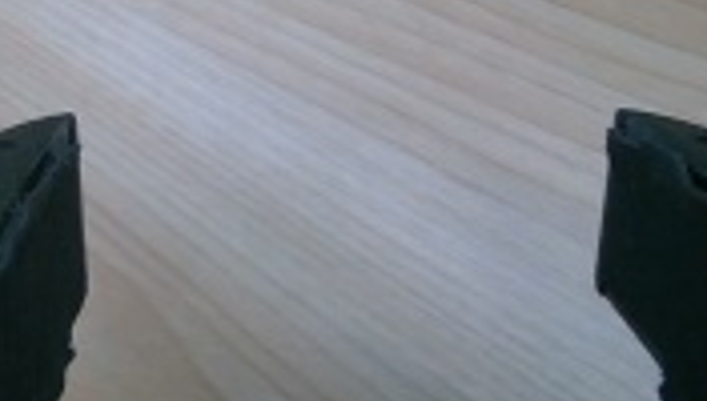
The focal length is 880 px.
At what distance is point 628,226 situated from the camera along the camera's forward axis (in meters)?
0.094

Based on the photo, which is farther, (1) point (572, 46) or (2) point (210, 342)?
(1) point (572, 46)

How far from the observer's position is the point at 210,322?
0.443ft

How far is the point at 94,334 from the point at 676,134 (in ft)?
0.286

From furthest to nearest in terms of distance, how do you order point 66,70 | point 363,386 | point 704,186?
point 66,70 → point 363,386 → point 704,186

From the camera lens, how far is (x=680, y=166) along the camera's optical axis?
8.6cm

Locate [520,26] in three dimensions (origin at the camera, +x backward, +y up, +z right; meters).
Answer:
(-0.166, 0.033, 0.031)

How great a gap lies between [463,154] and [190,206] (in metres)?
0.047

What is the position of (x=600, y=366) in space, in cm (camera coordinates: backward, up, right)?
(-13.7, -2.4, 3.6)

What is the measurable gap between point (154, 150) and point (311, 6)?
4.3cm

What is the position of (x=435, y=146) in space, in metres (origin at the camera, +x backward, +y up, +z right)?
(-0.153, 0.010, 0.014)

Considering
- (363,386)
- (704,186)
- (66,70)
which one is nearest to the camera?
(704,186)

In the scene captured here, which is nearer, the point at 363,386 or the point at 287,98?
the point at 363,386

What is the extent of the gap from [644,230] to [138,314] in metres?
0.077

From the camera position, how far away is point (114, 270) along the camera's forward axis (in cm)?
13.7

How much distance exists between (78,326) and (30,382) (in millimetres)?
59

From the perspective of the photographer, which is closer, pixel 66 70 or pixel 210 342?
pixel 210 342

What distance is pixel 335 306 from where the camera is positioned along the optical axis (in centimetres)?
13.8

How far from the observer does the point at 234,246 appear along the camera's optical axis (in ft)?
0.463

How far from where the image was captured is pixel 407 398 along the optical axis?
0.435 ft

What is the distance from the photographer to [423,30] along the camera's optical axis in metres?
0.164

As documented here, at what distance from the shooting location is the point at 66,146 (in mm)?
90

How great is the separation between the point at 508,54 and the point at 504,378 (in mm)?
61
